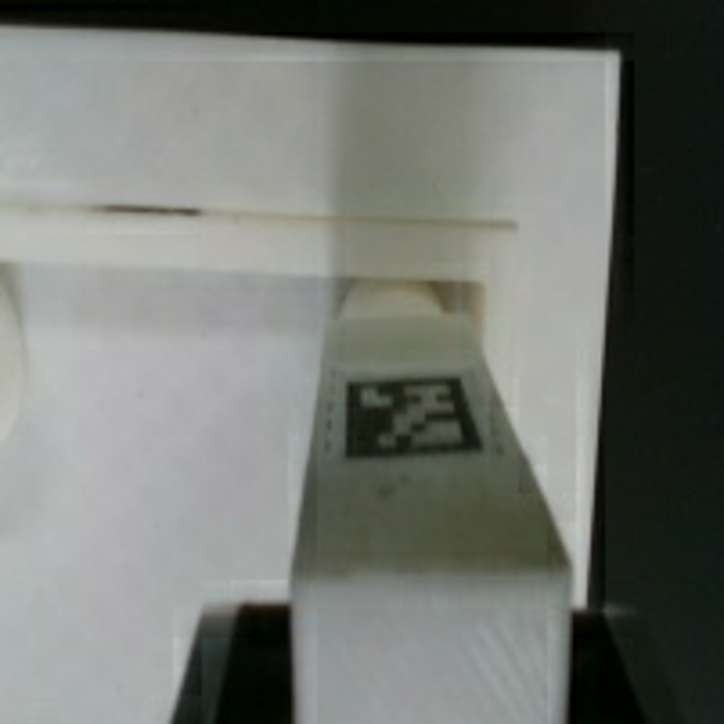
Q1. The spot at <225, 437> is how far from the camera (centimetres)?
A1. About 15.8cm.

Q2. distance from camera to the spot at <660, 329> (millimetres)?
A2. The spot at <660, 329> sits about 153mm away.

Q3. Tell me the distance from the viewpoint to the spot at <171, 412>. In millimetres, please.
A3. Approximately 157mm.

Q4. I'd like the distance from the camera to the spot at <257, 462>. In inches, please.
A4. 6.3in.

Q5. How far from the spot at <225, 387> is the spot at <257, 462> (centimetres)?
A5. roughly 1.5cm

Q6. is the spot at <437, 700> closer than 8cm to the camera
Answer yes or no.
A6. Yes.

